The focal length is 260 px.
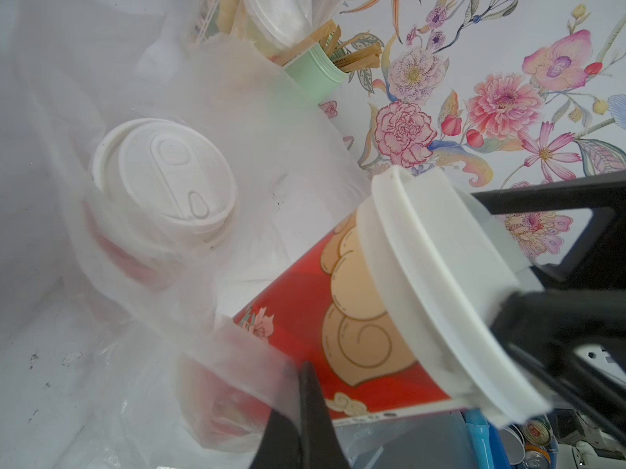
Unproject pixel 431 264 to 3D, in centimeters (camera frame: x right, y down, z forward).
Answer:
(3.0, 0.7, 7.0)

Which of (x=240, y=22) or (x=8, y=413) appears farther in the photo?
(x=240, y=22)

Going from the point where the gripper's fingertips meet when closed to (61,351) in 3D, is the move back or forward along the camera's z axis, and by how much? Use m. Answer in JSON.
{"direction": "forward", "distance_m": 0.122}

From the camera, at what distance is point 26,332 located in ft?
0.677

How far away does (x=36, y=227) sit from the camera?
229 mm

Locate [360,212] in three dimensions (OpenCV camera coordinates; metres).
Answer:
(0.017, -0.007, 0.094)

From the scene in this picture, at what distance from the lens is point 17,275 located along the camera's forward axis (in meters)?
0.213

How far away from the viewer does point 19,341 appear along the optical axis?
0.203m

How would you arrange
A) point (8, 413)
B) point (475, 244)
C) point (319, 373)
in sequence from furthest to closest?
point (8, 413)
point (319, 373)
point (475, 244)

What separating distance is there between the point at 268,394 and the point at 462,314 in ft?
0.223

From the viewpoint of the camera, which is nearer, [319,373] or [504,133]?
[319,373]

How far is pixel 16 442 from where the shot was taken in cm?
18.8

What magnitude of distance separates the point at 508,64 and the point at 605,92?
150 mm

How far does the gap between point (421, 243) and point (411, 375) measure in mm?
37

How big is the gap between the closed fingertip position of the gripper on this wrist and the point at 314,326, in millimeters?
18

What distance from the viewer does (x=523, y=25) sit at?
48.3 cm

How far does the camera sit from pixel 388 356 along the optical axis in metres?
0.081

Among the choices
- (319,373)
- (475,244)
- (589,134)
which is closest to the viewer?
(475,244)

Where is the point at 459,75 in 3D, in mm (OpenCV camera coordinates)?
(300, -309, 553)

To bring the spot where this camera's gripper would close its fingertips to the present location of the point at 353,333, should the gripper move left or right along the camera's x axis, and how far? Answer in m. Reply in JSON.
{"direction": "right", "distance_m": 0.018}

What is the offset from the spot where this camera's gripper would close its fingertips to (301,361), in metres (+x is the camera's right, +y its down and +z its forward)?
(0.000, -0.004, 0.004)

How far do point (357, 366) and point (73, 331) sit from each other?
27.3cm

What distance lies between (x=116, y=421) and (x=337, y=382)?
0.255m

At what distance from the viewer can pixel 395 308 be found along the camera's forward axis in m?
0.077

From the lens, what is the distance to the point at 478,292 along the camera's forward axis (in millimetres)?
68

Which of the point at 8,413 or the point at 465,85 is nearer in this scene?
the point at 8,413
